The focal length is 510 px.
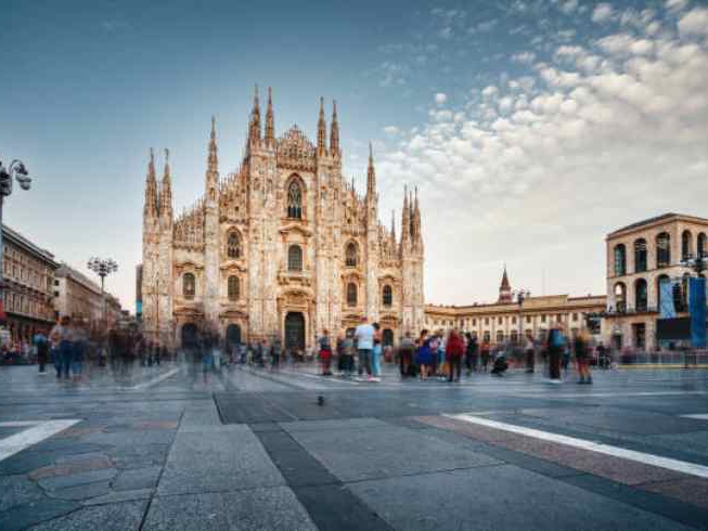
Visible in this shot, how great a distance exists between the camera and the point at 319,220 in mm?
40584

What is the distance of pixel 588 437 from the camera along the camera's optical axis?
415 cm

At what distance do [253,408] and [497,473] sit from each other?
3.86m

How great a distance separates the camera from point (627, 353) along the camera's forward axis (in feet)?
92.0

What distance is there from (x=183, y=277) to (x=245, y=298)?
473 centimetres

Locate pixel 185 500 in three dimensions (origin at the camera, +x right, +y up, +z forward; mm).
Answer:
(-806, -1126, 2433)

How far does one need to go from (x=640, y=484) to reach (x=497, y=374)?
14.4 m

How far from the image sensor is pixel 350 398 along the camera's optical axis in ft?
24.8

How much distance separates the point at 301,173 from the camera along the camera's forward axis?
41.2 m

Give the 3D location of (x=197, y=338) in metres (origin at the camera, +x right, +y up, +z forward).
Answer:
(-4.32, -2.02, 14.04)

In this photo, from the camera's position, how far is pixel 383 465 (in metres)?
3.17

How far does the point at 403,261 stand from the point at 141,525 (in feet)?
138

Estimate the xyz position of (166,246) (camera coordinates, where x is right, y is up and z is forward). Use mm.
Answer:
(-13222, 1341, 35737)

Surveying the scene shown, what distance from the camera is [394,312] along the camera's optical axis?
142 ft

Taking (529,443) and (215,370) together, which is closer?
(529,443)

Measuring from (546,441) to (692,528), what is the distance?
187 cm

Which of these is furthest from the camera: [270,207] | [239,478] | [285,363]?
[270,207]

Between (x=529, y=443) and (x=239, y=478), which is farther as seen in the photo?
(x=529, y=443)

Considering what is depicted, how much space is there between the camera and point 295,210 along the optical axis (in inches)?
1616

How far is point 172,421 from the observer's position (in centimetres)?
506

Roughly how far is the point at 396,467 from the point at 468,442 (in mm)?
1013

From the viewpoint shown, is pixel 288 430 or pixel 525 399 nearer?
pixel 288 430

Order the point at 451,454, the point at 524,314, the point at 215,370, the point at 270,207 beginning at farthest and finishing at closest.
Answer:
the point at 524,314, the point at 270,207, the point at 215,370, the point at 451,454
